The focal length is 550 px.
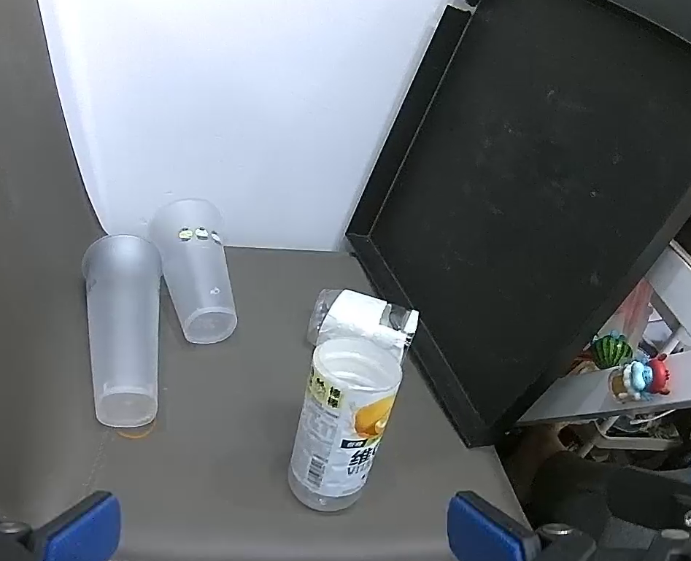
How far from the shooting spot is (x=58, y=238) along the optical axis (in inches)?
18.12

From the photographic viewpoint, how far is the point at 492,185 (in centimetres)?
54.0

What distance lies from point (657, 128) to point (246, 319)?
1.440 feet

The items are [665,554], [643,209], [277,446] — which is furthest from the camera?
[277,446]

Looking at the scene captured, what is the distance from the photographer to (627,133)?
39.6 cm

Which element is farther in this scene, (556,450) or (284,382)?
(556,450)

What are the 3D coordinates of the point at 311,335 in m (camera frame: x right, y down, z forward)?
(-0.034, 0.057, 0.553)

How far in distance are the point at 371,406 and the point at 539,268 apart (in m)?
0.23

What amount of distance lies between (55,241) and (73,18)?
0.27 m

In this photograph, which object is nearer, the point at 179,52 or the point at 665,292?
the point at 665,292

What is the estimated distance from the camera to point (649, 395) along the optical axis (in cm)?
37.9

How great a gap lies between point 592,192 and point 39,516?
508 millimetres

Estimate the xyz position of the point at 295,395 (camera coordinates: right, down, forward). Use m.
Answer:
(-0.046, 0.107, 0.501)

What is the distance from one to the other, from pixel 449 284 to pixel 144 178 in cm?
38.7

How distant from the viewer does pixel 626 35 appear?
39.0cm

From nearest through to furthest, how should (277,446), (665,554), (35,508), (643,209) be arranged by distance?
(665,554) < (35,508) < (643,209) < (277,446)

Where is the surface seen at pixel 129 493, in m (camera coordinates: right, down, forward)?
(-0.166, 0.161, 0.369)

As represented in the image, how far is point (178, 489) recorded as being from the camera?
38.5 cm

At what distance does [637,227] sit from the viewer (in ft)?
1.27

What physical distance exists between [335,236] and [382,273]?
0.333 feet

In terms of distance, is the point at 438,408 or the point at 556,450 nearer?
the point at 438,408

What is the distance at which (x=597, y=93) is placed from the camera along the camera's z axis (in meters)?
0.42

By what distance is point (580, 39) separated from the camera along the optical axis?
43.8 cm
